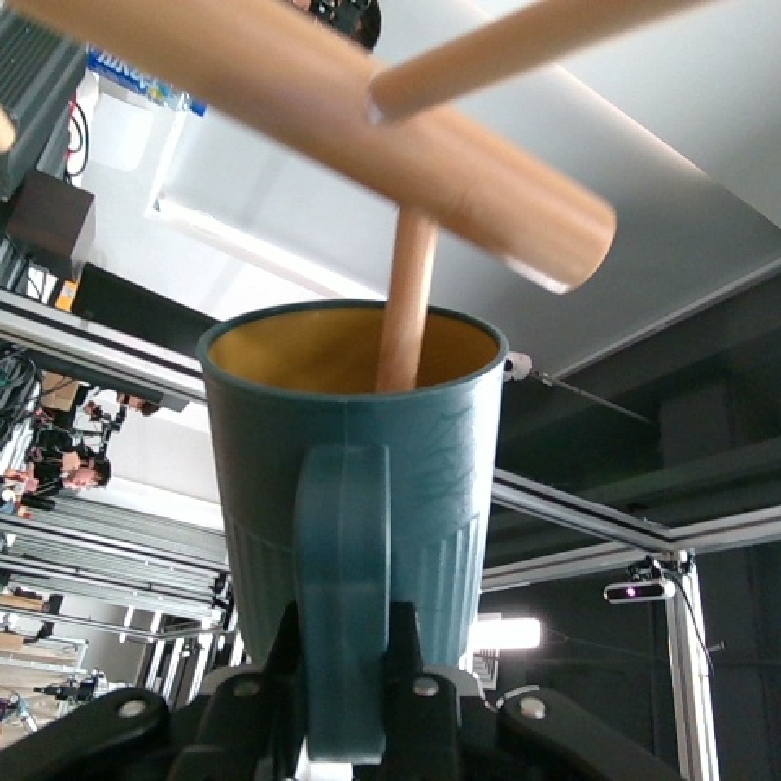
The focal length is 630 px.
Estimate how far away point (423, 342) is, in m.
0.182
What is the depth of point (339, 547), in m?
0.113
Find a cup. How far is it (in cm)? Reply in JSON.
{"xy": [357, 488], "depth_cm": 11.8}
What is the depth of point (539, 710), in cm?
10.7
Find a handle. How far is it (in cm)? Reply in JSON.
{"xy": [342, 516], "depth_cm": 11.4}
